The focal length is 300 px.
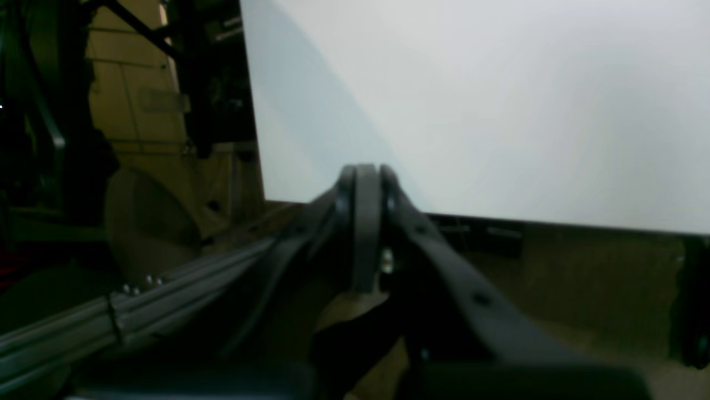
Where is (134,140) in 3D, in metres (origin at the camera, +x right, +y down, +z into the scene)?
(-1.183, -0.325, 1.562)

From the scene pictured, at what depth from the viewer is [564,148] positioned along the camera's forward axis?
163 millimetres

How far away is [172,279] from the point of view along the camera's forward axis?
424mm

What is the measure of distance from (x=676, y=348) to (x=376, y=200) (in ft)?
3.44

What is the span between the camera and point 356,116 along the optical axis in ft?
0.76

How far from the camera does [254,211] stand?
55.21 inches

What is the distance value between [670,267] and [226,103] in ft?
4.07

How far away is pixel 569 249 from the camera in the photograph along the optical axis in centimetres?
81.2

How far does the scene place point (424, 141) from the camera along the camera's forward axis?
0.20 metres

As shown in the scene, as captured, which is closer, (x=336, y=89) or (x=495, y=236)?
(x=336, y=89)

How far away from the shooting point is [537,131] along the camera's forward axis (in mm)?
168

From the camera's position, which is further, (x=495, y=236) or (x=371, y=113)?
(x=495, y=236)

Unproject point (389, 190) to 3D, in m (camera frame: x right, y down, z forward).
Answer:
(0.009, -0.004, 0.100)

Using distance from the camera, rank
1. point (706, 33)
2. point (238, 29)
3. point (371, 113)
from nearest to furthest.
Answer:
point (706, 33), point (371, 113), point (238, 29)

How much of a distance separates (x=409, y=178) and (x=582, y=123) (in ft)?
0.34

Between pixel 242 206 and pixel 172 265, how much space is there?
47.7 centimetres

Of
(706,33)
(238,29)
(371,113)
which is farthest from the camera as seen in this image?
(238,29)

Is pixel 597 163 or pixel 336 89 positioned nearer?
pixel 597 163

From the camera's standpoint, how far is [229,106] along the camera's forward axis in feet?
2.95

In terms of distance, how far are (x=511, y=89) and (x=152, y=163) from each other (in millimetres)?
1907

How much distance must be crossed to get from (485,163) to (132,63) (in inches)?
74.46

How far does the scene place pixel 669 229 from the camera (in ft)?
0.48

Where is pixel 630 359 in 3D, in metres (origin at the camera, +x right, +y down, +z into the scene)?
(0.706, 0.407, 0.774)
